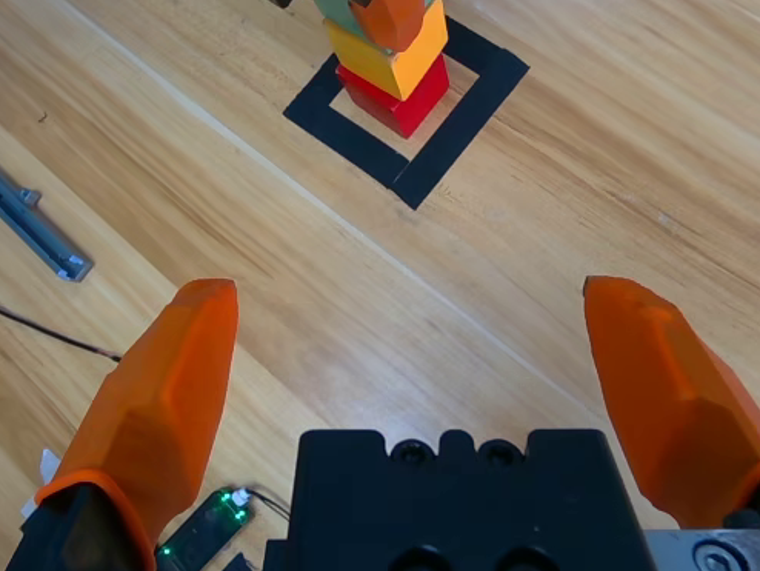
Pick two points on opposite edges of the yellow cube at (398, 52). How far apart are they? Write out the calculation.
Actual size ~ 4.9 cm
Endpoints: (344, 64), (445, 43)
Size in pixels = sqrt((445 - 344)**2 + (64 - 43)**2) = 103 px
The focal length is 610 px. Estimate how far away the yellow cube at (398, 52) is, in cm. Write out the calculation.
Distance from the camera = focal length * actual size / size in pixels = 610 * 4.9 / 103 = 29.0 cm
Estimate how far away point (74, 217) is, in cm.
37.4
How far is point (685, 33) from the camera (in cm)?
31.9
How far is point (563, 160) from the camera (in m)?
0.32
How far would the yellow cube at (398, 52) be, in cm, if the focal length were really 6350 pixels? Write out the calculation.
Distance from the camera = focal length * actual size / size in pixels = 6350 * 4.9 / 103 = 302.1 cm
